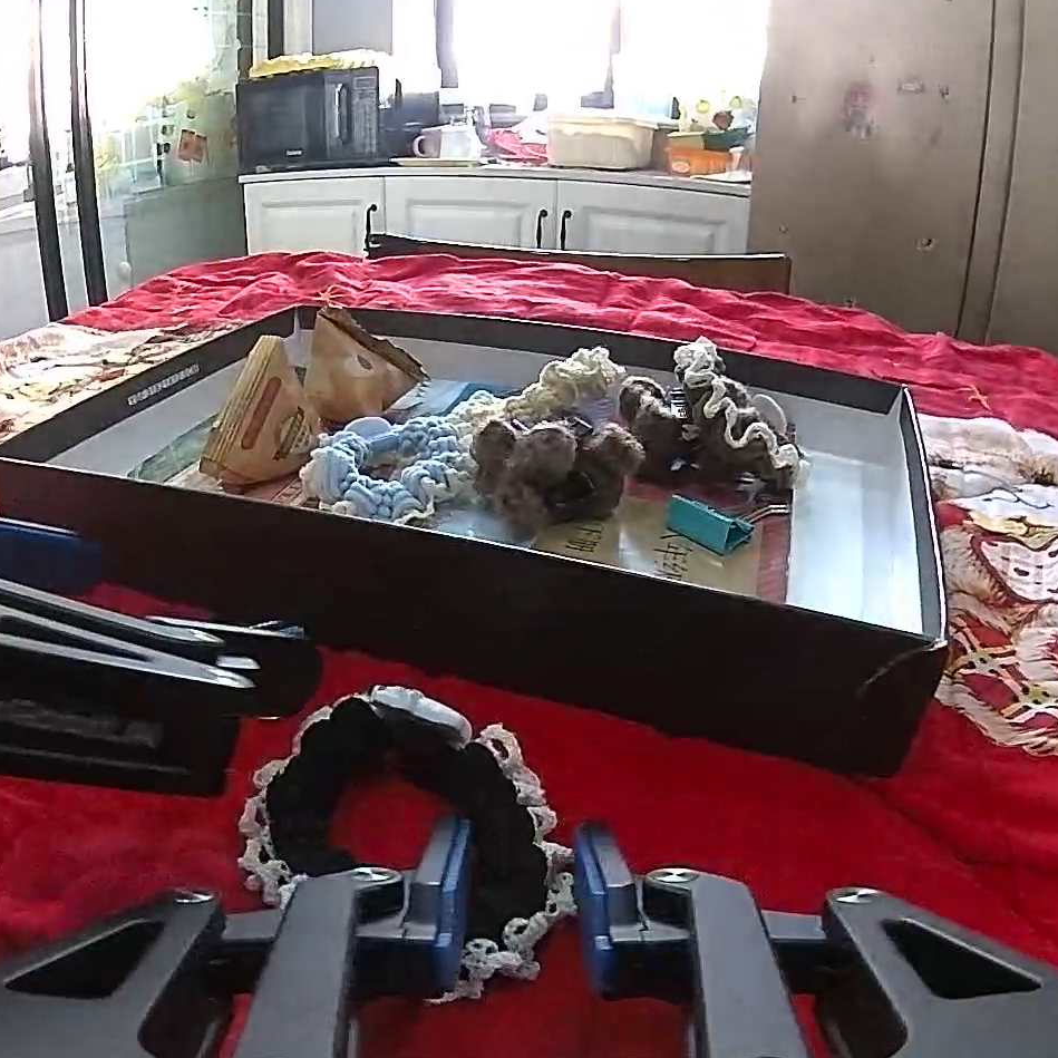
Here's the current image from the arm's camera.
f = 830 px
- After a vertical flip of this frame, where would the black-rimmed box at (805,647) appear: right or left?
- right
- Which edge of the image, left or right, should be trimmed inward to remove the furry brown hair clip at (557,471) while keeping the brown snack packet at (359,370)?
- right
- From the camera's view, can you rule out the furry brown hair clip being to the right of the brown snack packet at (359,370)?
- no
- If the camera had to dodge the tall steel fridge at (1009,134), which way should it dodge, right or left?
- left
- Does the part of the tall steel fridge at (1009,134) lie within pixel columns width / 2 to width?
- yes
